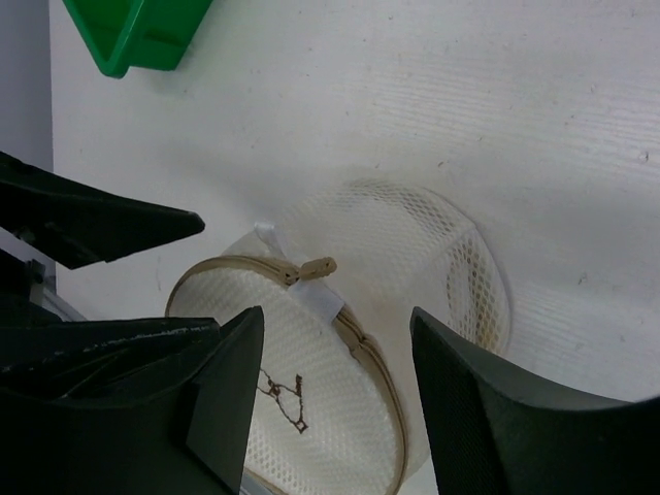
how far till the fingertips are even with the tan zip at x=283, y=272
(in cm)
2.8 cm

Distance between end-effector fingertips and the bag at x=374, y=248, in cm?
6.3 cm

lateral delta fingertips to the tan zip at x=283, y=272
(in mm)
left: 23 mm

